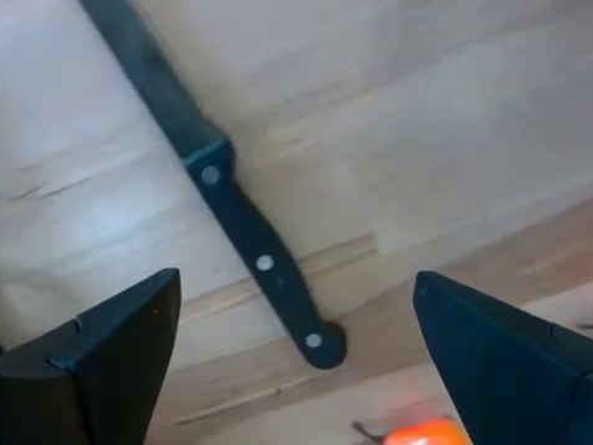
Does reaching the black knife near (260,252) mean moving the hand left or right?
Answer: Left.
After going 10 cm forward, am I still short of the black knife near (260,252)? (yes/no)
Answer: No.
